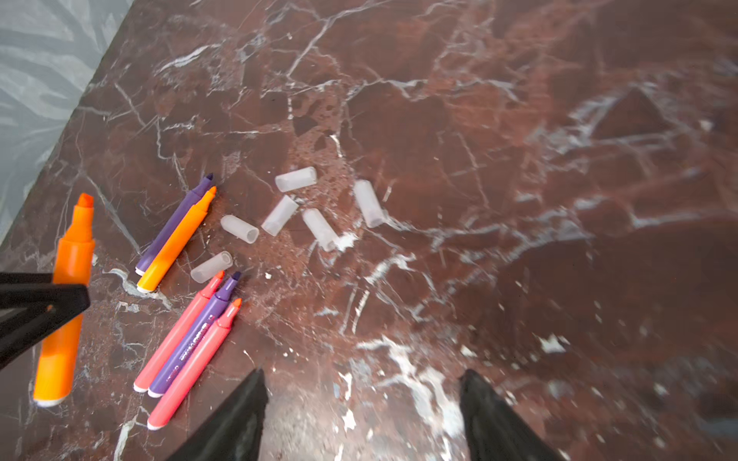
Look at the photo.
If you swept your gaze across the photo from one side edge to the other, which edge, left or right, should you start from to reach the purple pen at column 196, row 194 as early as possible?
left

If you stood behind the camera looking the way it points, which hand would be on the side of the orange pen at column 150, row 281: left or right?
left

